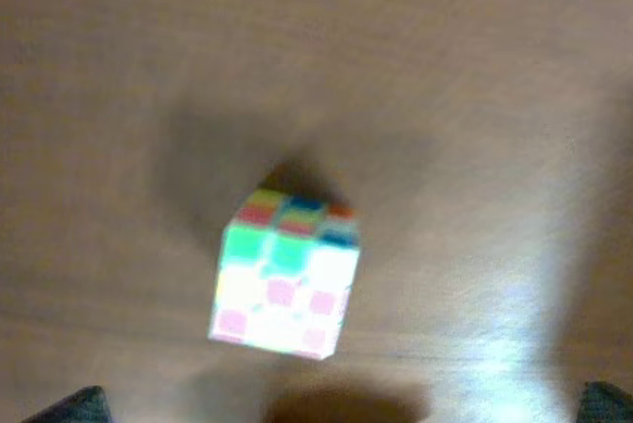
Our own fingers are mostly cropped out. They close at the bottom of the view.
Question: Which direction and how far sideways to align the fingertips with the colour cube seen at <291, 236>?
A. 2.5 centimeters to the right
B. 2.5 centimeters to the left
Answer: B

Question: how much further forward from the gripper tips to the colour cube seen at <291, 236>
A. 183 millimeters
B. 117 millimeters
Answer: B

